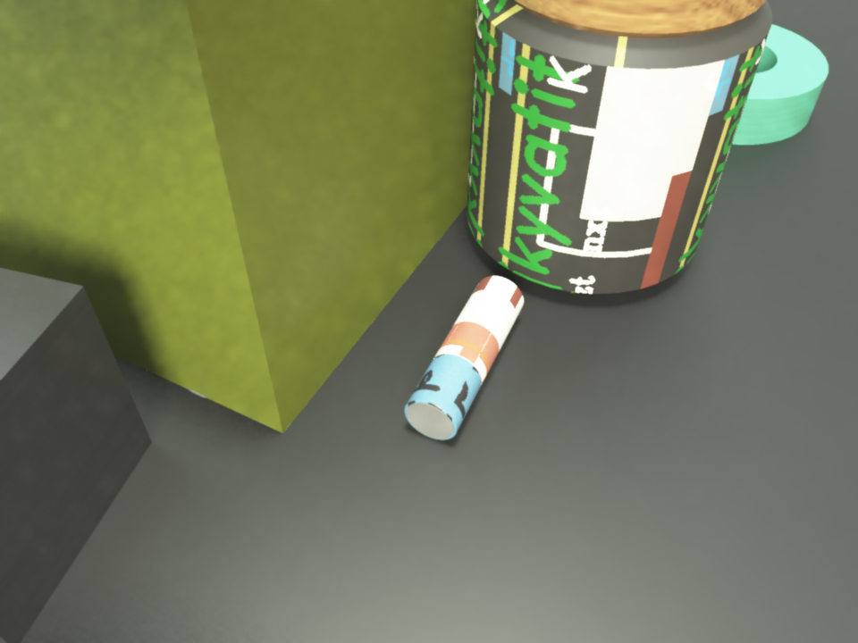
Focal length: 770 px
Please tell me the depth of the battery at x=464, y=359 as seen from the camera.
A) 196 mm
B) 297 mm
A
Please tell me the depth of the spot at pixel x=110, y=28 as seen from the camera.
A) 265 mm
B) 129 mm
C) 547 mm
B
Please tell me the depth of the spot at pixel x=103, y=433 as seen from the camera.
A) 173 mm
B) 288 mm
A
